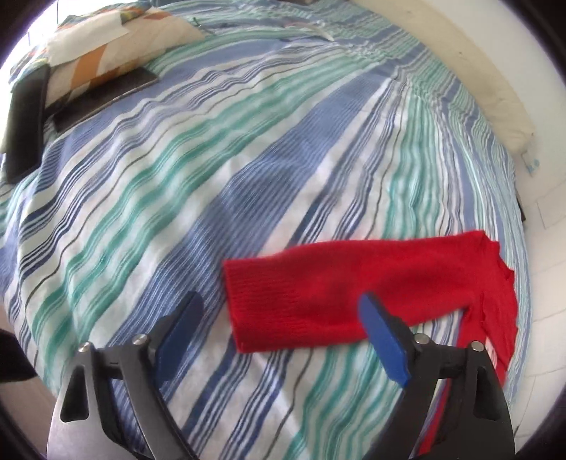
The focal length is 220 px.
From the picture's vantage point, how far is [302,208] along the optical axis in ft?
0.579

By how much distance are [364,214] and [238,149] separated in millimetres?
129

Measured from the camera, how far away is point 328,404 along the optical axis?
12.0 centimetres

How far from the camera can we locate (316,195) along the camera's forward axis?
0.185 m

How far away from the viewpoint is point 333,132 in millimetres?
233

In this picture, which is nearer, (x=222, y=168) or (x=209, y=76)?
(x=222, y=168)

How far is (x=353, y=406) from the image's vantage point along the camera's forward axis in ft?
0.406

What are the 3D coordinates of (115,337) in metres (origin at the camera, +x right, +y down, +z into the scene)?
(-0.102, 0.065, 0.096)

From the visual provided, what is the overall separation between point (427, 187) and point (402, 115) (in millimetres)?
184

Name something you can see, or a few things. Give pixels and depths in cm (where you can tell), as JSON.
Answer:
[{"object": "cream headboard", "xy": [488, 88]}, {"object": "patterned pillow", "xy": [106, 46]}, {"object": "stretched sleeve", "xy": [354, 283], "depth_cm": 16.3}, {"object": "bedspread", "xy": [212, 159], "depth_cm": 16.5}]

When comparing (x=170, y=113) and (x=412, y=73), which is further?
(x=412, y=73)

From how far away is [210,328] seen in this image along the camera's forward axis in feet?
0.393

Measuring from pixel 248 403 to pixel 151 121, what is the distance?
24.3 centimetres

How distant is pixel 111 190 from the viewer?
0.129 metres

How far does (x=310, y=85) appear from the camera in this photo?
264mm

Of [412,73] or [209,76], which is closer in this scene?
[209,76]

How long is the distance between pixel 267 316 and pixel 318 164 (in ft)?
0.474

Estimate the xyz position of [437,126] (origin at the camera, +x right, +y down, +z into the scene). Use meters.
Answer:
(0.427, -0.287, 0.418)
